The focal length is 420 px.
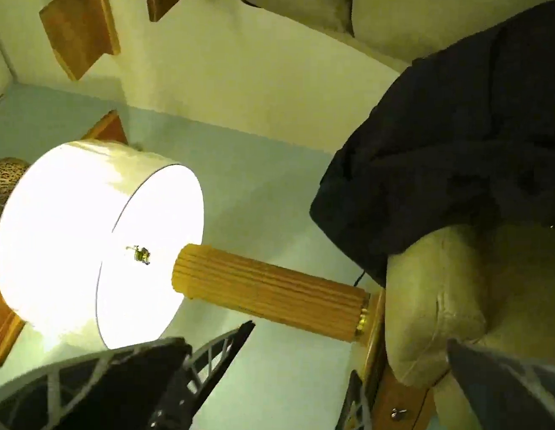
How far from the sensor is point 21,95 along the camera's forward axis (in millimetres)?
1892

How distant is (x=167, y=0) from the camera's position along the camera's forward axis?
1.162m

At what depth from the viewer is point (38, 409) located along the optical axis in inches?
2.90

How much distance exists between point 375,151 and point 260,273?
20.78 inches

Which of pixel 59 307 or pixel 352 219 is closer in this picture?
pixel 352 219

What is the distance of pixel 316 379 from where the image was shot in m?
1.134

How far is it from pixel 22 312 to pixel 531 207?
0.918 meters

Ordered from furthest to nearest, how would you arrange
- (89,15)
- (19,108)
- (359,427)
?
1. (19,108)
2. (89,15)
3. (359,427)

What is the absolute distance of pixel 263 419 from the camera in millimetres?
1071

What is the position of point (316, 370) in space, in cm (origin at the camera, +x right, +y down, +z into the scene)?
(10.9, 44.5, 114.8)

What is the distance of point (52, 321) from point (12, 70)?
1657 millimetres

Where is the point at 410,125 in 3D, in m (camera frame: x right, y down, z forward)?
(0.121, -0.084, 0.370)

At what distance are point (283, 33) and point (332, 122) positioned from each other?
0.368 m

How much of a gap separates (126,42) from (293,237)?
0.979m

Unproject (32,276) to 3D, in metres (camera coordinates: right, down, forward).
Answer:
(-0.469, 0.113, 0.770)

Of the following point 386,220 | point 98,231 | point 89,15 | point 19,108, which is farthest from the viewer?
point 19,108

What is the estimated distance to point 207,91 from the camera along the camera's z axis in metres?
1.625

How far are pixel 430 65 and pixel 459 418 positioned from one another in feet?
1.087

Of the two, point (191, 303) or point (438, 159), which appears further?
point (191, 303)

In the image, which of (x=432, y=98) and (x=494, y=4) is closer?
(x=432, y=98)

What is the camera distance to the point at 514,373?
7.9 centimetres

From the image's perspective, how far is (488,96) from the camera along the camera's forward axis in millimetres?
315

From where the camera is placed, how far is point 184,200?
1058 mm
